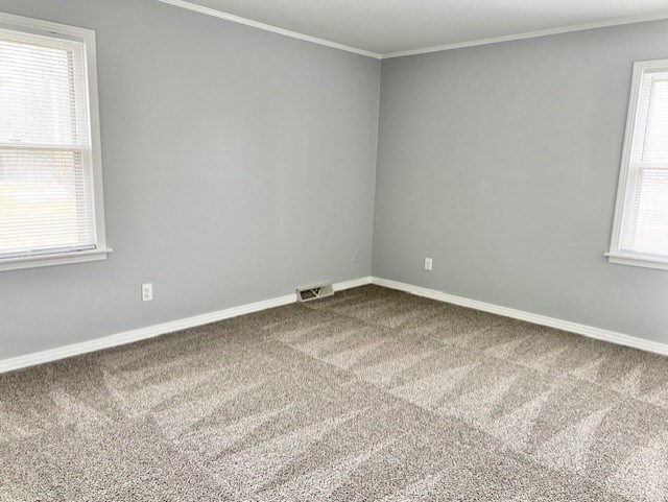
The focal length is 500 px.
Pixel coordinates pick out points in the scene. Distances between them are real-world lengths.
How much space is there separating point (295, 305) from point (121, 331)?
1535mm

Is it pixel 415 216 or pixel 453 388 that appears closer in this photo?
pixel 453 388

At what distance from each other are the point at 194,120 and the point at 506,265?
2810 mm

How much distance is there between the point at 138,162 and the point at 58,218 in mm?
623

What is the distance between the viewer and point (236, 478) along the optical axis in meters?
2.08

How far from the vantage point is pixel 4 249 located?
9.54 ft

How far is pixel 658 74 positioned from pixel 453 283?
7.40ft

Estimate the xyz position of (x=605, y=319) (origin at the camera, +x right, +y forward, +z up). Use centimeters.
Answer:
(207, 382, -53)

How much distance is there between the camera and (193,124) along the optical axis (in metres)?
3.63

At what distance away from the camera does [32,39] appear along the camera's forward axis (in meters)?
2.83

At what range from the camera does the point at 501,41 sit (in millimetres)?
4098

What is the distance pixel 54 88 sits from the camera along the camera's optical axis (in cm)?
295

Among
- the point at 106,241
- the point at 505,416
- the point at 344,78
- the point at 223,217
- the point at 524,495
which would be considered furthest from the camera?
the point at 344,78

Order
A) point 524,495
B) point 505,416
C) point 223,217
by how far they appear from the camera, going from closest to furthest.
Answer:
point 524,495
point 505,416
point 223,217

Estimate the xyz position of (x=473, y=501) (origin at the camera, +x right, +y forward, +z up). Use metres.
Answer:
(0.55, 1.98, -0.99)

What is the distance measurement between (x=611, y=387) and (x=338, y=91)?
3.26 metres

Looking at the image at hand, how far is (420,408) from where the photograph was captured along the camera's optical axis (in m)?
2.72

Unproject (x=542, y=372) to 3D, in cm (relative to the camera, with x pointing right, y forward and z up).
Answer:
(135, 324, -78)

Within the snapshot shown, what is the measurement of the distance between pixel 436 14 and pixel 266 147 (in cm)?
164

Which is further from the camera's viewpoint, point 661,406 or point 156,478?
point 661,406

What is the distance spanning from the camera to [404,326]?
160 inches

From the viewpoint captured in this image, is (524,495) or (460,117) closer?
(524,495)

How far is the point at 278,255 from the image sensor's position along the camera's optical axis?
4.41m
